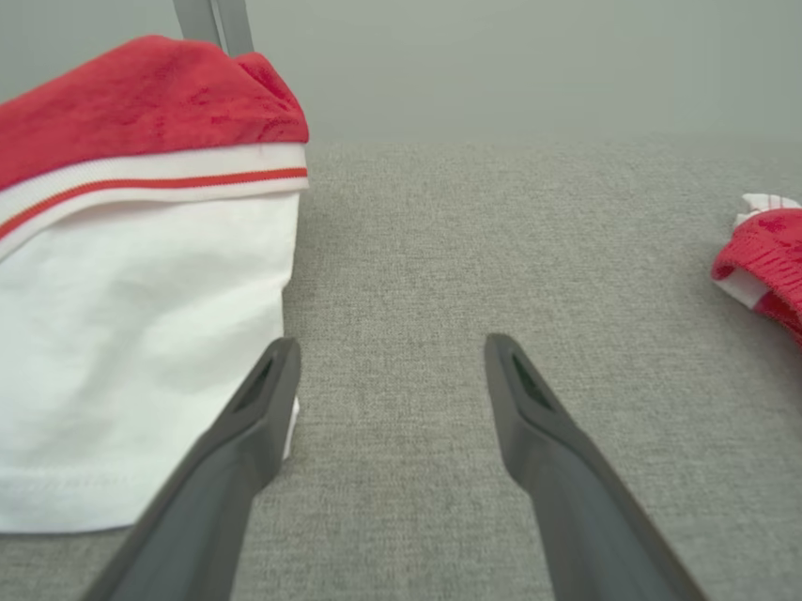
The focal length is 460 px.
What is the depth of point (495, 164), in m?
0.28
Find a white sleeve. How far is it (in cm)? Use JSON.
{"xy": [54, 371], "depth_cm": 12.6}
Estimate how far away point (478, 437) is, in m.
0.14
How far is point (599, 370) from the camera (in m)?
0.16
